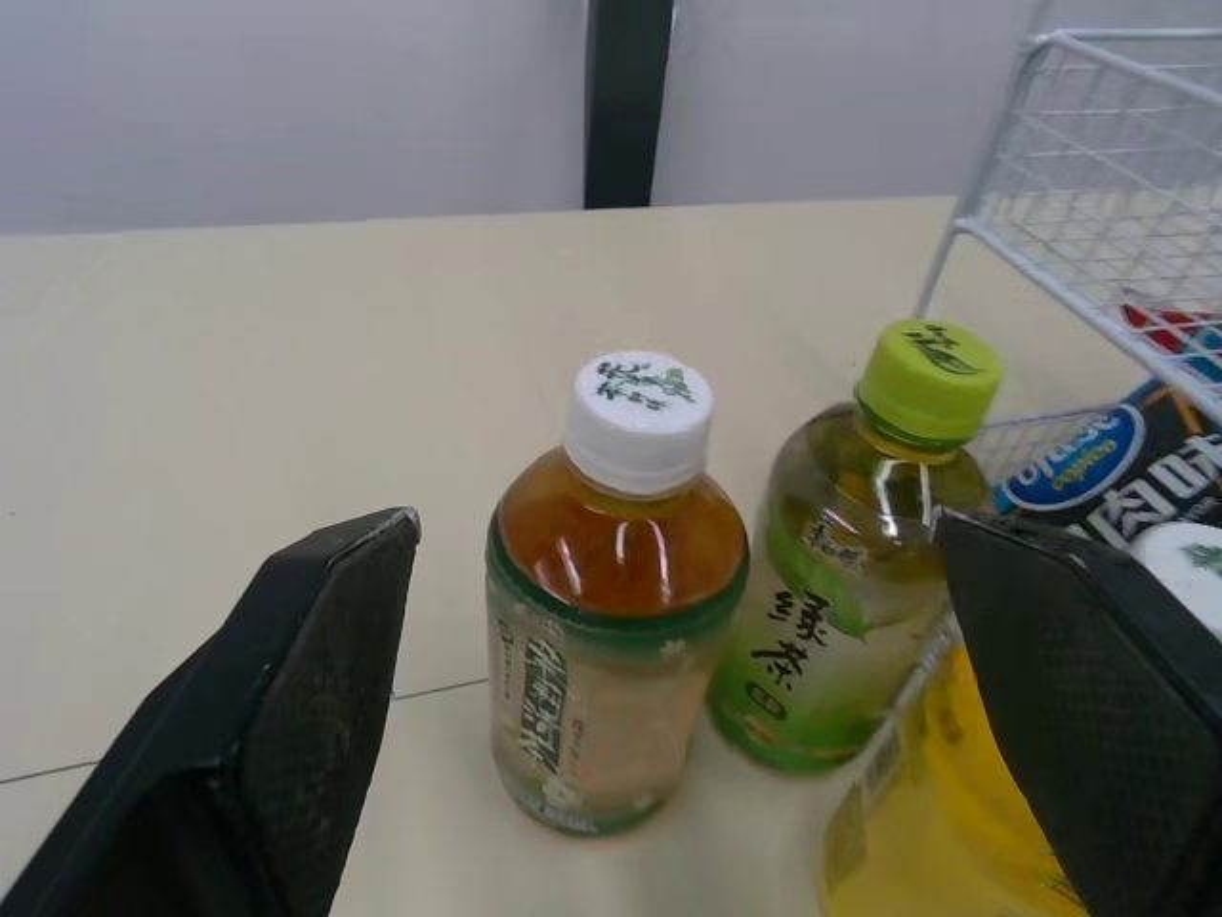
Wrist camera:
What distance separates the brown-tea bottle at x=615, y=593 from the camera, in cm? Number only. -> 16
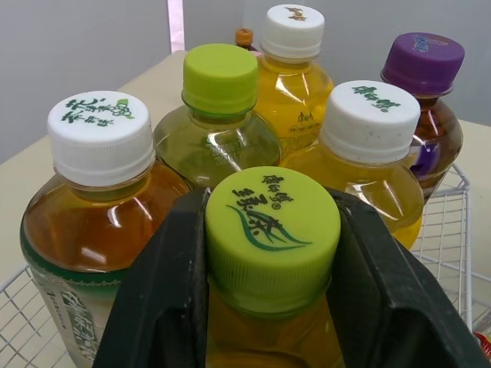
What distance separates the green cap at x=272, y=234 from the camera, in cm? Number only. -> 7
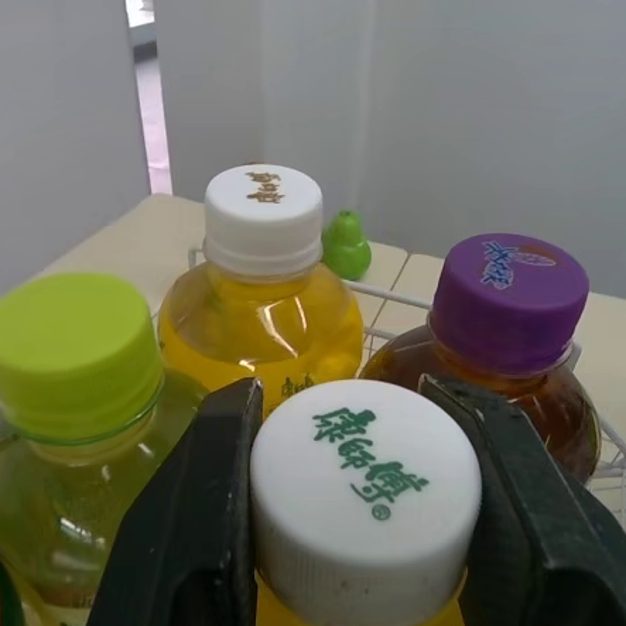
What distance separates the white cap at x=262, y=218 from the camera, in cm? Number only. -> 14
